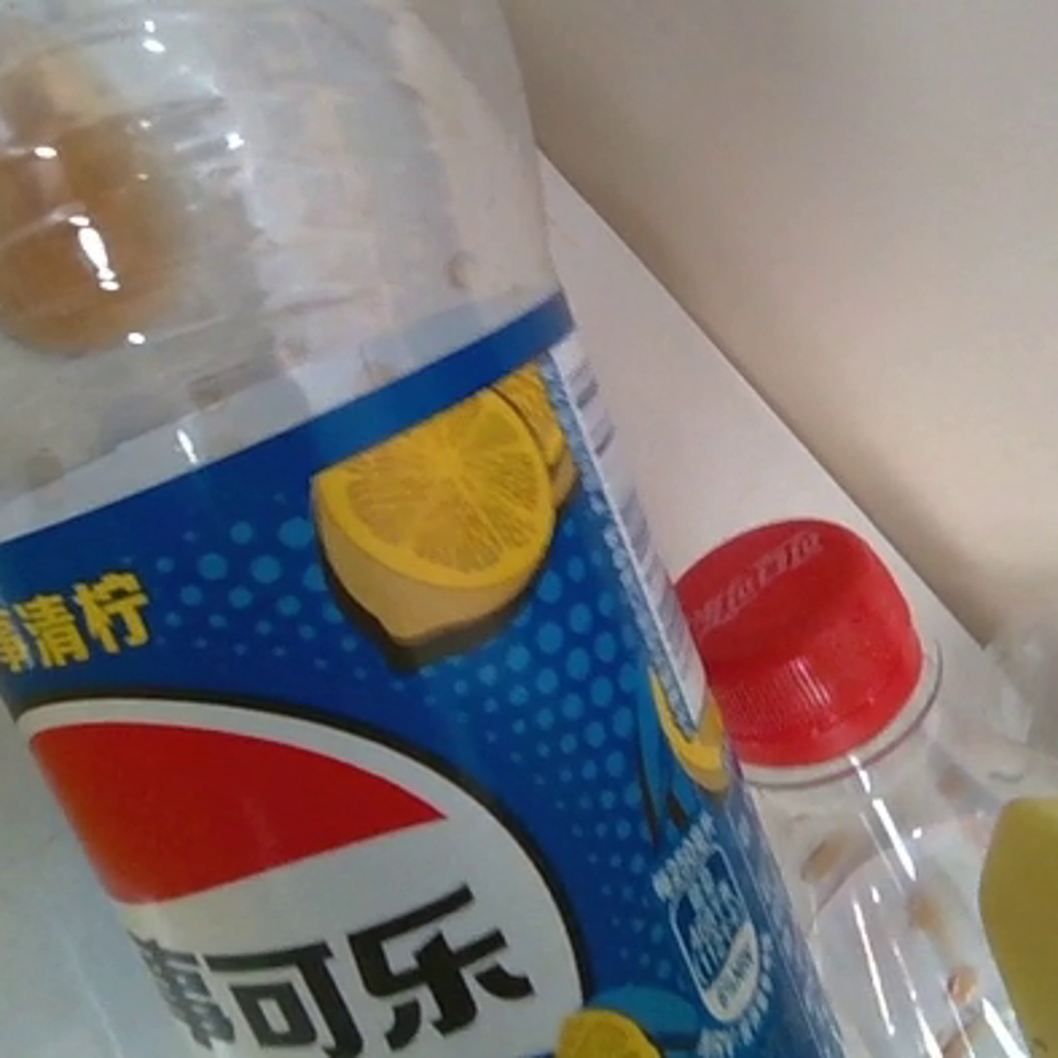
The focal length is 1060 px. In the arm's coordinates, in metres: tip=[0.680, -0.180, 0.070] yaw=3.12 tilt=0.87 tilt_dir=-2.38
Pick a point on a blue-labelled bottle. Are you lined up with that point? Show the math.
Blue-labelled bottle: at (412, 707)
Where the gripper would land if lowered straight down: (484, 853)
Error right in the picture ≈ -0.020 m
Error up in the picture ≈ 0.016 m
Picture right, in the arm's axes = (cos(yaw), sin(yaw)) = (cos(3.12), sin(3.12)) = (-1.000, 0.022)
Picture up, in the arm's axes = (-sin(yaw), cos(yaw)) = (-0.022, -1.000)
Move = error right · picture right + error up · picture up = -0.020 · (-1.000, 0.022) + 0.016 · (-0.022, -1.000) = (0.020, -0.016) m
Goal = tip + move = (0.680, -0.180) + (0.020, -0.016) = (0.700, -0.196) m
Length of the move = √(0.020² + (-0.016)²) = 0.026 m
Lined up (within 0.02 m)? 0.026 ≥ 0.02, so no
